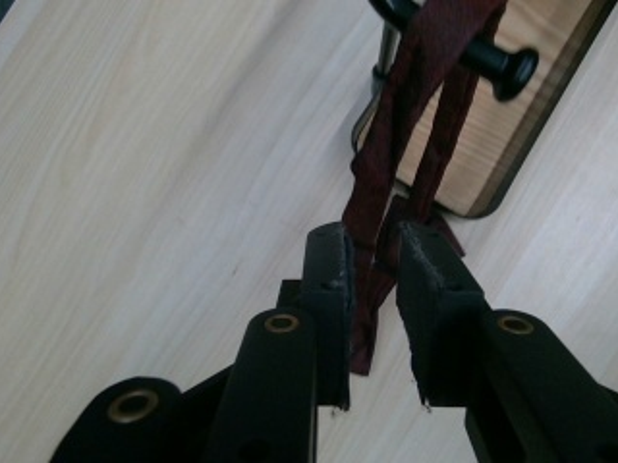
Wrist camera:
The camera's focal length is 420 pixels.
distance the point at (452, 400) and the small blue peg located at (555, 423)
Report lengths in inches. Can't see any small blue peg
